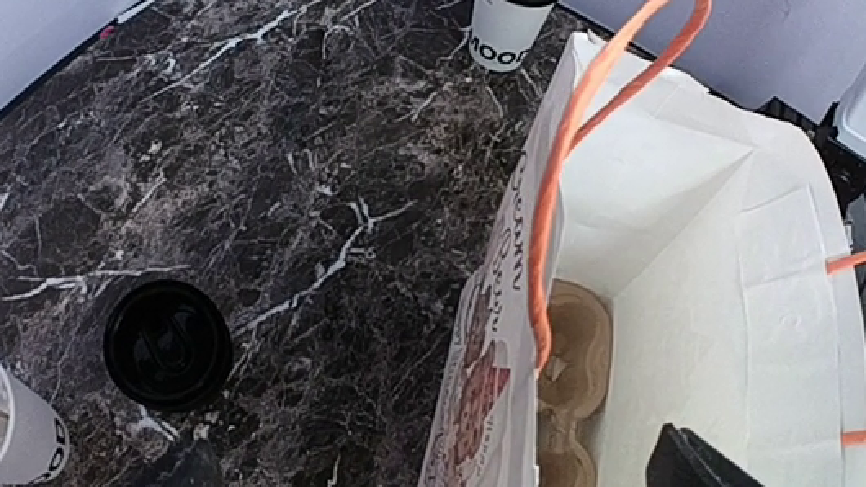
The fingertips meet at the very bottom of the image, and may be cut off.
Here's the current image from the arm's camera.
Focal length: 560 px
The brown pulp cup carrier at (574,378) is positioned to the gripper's right.
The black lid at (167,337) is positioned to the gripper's left.
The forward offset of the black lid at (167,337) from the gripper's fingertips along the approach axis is 21.3 cm.
